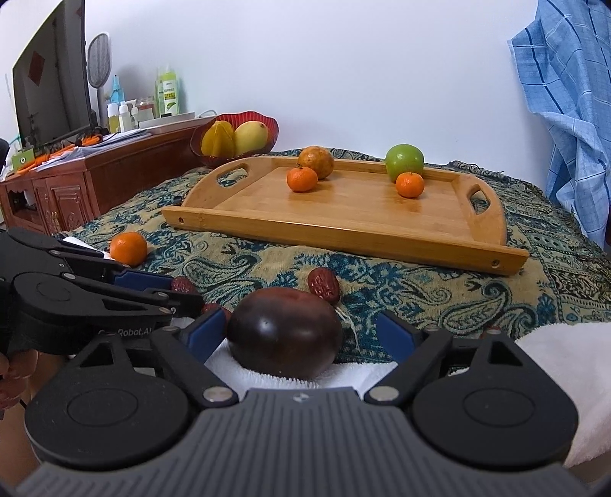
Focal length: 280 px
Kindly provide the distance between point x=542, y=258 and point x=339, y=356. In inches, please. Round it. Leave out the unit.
10
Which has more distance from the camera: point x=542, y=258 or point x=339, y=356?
point x=542, y=258
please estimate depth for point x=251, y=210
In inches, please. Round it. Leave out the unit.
13
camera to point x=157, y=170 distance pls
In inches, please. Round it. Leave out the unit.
24
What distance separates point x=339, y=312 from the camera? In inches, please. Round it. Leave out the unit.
8
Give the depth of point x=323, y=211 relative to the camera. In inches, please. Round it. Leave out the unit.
12
